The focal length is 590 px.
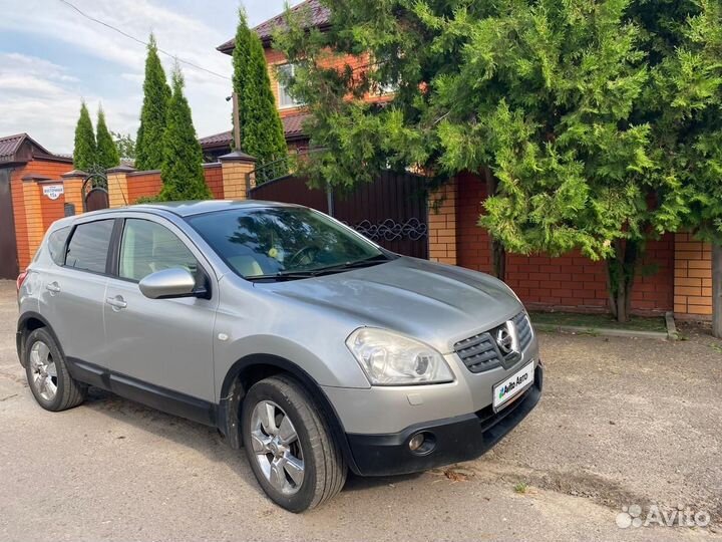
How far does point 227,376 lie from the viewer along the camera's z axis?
3.25m

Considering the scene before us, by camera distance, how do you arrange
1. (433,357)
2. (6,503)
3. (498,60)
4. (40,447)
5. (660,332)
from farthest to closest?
1. (660,332)
2. (498,60)
3. (40,447)
4. (6,503)
5. (433,357)

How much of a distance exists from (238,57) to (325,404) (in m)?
12.6

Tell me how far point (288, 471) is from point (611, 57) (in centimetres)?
412

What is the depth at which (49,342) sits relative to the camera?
464 centimetres

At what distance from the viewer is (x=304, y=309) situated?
2.99 m

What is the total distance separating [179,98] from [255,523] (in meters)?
9.00

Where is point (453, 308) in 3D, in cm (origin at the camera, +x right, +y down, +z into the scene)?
(49, 20, 314)

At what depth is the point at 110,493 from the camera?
11.2 ft

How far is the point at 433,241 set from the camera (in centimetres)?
765

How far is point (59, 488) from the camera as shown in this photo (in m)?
3.51

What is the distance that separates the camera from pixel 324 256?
155 inches

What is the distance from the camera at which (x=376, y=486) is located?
3314 millimetres

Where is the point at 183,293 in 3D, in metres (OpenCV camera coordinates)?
(-1.01, 0.13, 3.34)

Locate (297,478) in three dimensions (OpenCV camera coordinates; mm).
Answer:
(-327, 1063, 3025)

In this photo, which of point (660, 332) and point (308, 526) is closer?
point (308, 526)

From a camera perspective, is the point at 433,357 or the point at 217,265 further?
the point at 217,265

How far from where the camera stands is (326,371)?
279cm

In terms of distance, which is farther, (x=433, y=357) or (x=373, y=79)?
(x=373, y=79)

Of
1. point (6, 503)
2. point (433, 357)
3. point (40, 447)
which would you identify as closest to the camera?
point (433, 357)

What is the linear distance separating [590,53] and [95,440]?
4.90 meters

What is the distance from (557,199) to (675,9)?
2.05 m

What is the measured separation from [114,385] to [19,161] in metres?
12.0
